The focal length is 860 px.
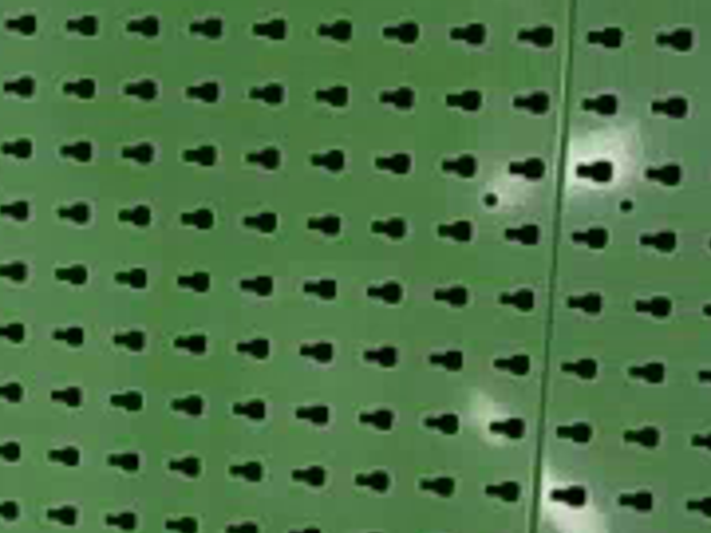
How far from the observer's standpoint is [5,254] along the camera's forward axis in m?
0.655

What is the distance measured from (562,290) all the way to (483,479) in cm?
15.8

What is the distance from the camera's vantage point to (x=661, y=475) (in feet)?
2.307

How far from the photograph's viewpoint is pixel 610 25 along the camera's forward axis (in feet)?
2.274

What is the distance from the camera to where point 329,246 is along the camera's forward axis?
0.678 m

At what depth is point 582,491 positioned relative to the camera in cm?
69.9

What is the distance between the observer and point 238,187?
0.671m

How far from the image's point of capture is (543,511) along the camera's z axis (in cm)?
69.6

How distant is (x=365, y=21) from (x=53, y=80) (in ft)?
0.820

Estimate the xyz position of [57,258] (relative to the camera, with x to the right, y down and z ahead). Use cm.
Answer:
(-24.0, -0.7, 65.9)

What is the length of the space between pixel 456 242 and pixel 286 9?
0.734 feet

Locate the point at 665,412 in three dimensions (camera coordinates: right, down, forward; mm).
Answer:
(229, 112, 703)

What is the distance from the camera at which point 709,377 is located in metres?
0.710

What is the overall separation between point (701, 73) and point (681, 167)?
0.072 meters

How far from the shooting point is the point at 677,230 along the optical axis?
0.701 meters

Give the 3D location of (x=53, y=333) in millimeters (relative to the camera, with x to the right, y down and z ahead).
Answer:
(-244, 54, 660)

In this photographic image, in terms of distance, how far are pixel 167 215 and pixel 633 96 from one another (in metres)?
0.364

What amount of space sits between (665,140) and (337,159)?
244 mm
